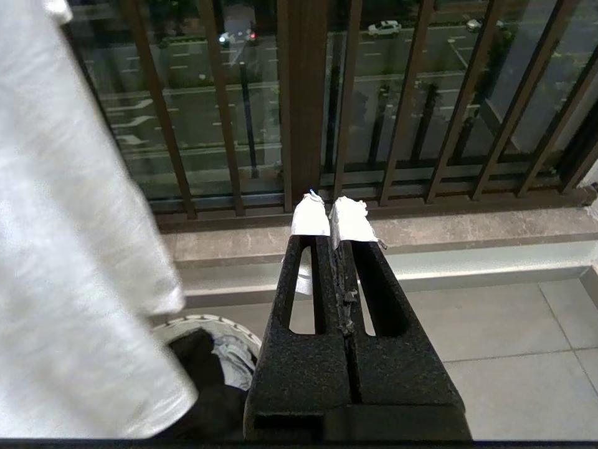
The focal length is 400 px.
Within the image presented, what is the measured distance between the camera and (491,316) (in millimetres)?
1248

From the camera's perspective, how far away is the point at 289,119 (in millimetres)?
937

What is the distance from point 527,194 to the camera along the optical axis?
1.13m

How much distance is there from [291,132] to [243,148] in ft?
0.50

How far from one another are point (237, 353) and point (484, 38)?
0.84m

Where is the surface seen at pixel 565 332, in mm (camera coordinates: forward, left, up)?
(1221, -812, -327)

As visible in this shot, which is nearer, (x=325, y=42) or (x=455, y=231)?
(x=325, y=42)

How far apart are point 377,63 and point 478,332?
0.84 metres

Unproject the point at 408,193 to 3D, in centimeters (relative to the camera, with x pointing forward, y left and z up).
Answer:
(113.4, -30.8, 8.9)

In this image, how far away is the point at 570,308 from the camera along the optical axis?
50.01 inches

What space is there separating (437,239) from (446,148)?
0.801 ft

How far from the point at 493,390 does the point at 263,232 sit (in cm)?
77.3

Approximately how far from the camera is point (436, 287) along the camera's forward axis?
1.30 metres

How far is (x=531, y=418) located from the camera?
42.14 inches

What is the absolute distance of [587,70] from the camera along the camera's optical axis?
90.5 cm

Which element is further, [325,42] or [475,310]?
[475,310]

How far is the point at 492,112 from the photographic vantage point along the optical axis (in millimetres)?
996

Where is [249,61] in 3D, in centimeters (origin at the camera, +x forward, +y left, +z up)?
(88.3, 11.0, 35.9)

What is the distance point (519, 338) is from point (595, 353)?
0.22 metres

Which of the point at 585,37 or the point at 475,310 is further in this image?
the point at 475,310

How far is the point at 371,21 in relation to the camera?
822mm
